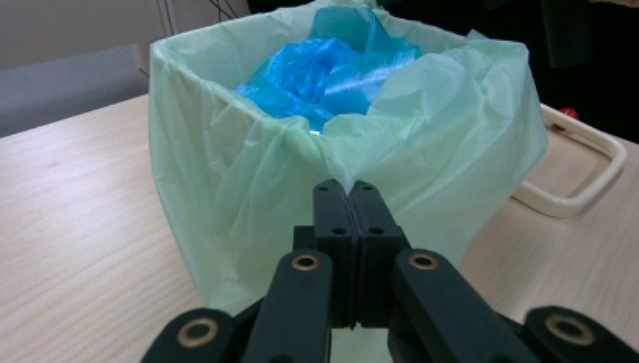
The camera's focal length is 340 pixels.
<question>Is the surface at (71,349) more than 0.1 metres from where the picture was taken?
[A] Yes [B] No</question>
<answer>A</answer>
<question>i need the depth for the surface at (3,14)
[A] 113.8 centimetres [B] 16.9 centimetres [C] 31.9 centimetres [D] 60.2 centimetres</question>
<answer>A</answer>
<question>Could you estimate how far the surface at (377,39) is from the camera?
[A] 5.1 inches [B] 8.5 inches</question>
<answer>B</answer>
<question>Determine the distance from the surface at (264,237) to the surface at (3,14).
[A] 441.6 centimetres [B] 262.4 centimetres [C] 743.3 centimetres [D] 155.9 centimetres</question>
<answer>D</answer>
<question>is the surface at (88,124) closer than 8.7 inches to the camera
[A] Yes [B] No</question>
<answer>B</answer>
